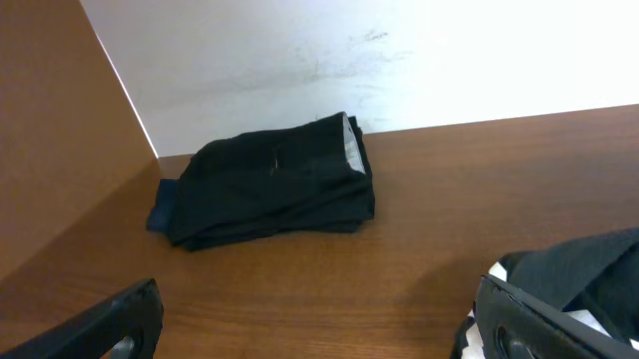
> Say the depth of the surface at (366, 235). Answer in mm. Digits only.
378
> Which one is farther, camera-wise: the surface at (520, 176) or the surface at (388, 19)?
surface at (388, 19)
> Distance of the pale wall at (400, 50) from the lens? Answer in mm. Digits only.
547
